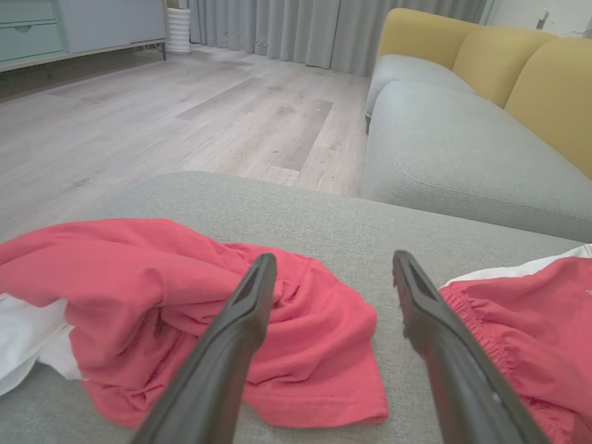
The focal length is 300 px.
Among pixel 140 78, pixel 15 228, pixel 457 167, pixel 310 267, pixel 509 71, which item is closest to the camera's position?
pixel 310 267

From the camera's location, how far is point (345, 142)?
1635mm

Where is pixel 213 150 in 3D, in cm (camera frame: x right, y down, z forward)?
(-35.1, -30.8, 136.4)

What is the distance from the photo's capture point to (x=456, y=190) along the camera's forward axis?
1.897 feet

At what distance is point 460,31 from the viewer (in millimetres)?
2240

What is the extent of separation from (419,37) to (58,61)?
266.4 centimetres

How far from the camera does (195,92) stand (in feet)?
6.664

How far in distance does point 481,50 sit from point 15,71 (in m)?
2.884

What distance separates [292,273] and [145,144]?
1300 millimetres

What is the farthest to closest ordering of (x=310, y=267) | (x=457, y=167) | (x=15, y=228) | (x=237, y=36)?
1. (x=237, y=36)
2. (x=15, y=228)
3. (x=457, y=167)
4. (x=310, y=267)

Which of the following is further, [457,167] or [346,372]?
[457,167]

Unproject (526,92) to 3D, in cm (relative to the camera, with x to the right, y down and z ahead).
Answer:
(99.1, -56.5, 118.7)

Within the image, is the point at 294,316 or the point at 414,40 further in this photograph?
the point at 414,40

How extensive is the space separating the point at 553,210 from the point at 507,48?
1.353 m

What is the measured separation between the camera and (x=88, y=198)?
99.6cm

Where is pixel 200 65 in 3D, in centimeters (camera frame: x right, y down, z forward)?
(-82.2, -135.9, 274.8)

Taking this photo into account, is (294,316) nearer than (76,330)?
No

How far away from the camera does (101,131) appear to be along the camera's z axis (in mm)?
1408

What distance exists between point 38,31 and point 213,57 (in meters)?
1.689

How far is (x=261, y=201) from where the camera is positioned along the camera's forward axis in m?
0.400

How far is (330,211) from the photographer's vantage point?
395 millimetres

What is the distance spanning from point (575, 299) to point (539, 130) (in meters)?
1.104

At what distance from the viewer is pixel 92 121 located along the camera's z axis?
4.869 ft
